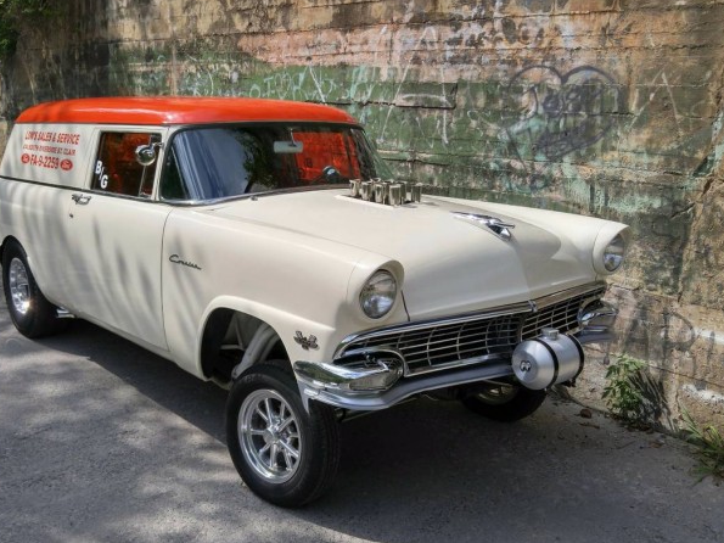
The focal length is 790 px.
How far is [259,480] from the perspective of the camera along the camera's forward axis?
378cm

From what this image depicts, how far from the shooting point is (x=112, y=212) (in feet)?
15.2

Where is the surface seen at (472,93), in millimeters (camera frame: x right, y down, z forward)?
(816, -1315, 5830)

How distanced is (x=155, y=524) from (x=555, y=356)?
1.97 m

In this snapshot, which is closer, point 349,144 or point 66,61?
point 349,144

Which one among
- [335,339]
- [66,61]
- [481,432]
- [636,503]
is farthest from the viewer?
[66,61]

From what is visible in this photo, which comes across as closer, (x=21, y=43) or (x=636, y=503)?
(x=636, y=503)

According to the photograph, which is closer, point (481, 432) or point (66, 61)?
point (481, 432)

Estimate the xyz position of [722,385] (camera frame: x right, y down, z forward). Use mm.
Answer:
(2072, 655, 4574)

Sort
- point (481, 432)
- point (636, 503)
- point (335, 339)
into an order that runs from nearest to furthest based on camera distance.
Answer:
point (335, 339) → point (636, 503) → point (481, 432)

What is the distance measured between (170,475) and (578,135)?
3321 mm

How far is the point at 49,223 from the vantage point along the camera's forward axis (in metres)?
5.24

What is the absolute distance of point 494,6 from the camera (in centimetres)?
563

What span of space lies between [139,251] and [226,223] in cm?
78

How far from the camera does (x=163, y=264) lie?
13.8ft

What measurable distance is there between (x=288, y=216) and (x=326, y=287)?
31.6 inches

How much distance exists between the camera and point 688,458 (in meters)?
4.50

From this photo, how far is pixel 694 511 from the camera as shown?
3922 mm

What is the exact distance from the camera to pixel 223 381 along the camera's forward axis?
13.9 feet

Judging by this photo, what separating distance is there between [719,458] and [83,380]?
3.95 m

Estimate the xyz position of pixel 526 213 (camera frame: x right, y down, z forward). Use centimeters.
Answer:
(95, -33, 457)

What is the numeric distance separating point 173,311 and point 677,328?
2973 mm

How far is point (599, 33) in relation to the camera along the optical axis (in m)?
5.06
